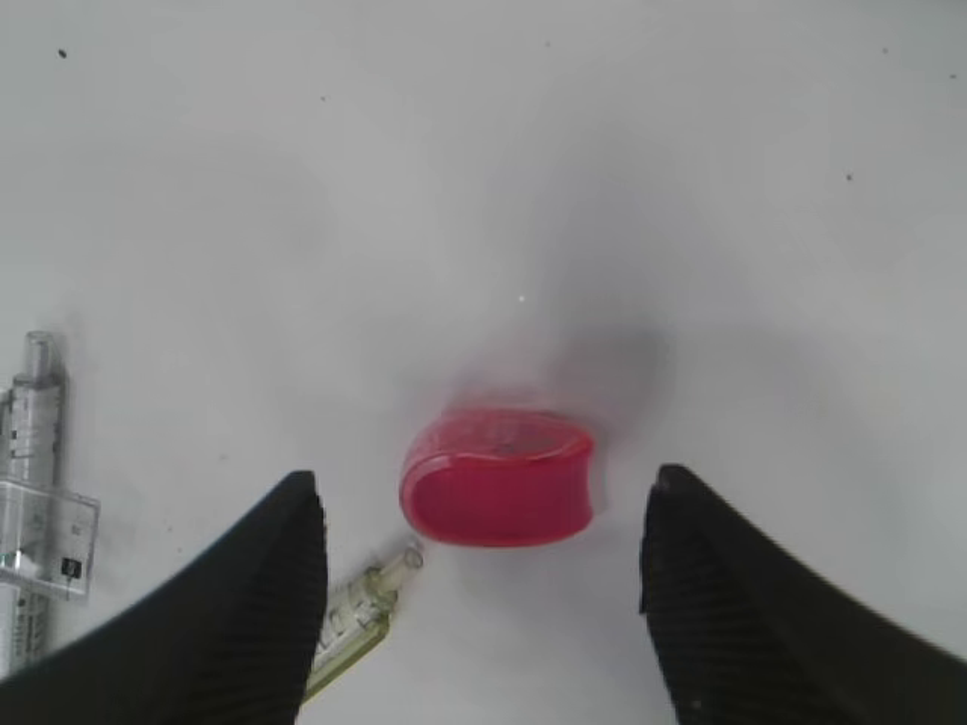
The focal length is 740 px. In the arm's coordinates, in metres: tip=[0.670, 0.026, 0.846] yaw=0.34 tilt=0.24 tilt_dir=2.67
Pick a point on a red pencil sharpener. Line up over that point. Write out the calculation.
Red pencil sharpener: at (499, 481)
Spot straight below the gripper: (514, 382)
Offset right in the picture ~ 0.001 m
Offset up in the picture ~ -0.010 m
Picture right, in the arm's axes = (cos(yaw), sin(yaw)) = (cos(0.34), sin(0.34)) = (0.943, 0.333)
Picture up, in the arm's axes = (-sin(yaw), cos(yaw)) = (-0.333, 0.943)
Move = offset right * picture right + offset up * picture up = 0.001 * (0.943, 0.333) + (-0.010) * (-0.333, 0.943) = (0.004, -0.009) m
Target = tip + move = (0.670, 0.026) + (0.004, -0.009) = (0.674, 0.017) m
Distance to move = sqrt(0.004**2 + (-0.009)**2) = 0.010 m
Lined up already (within 0.02 m)? 0.010 < 0.02, so yes
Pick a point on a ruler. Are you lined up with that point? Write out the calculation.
Ruler: at (40, 536)
Spot straight below the gripper: (514, 382)
Offset right in the picture ~ -0.119 m
Offset up in the picture ~ -0.042 m
Picture right, in the arm's axes = (cos(yaw), sin(yaw)) = (cos(0.34), sin(0.34)) = (0.943, 0.333)
Picture up, in the arm's axes = (-sin(yaw), cos(yaw)) = (-0.333, 0.943)
Move = offset right * picture right + offset up * picture up = -0.119 * (0.943, 0.333) + (-0.042) * (-0.333, 0.943) = (-0.098, -0.079) m
Target = tip + move = (0.670, 0.026) + (-0.098, -0.079) = (0.572, -0.053) m
Distance to move = sqrt((-0.098)**2 + (-0.079)**2) = 0.126 m
Lined up (within 0.02 m)? 0.126 >= 0.02, so no
